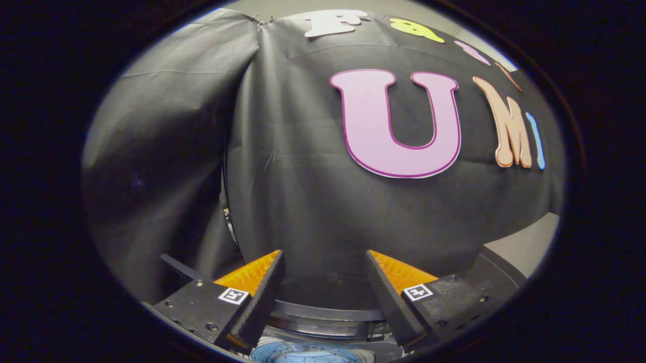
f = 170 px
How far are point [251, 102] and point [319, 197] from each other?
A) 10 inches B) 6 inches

A

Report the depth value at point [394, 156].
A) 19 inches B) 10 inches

B

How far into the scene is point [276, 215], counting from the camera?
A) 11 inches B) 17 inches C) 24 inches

A

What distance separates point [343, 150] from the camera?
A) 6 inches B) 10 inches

B

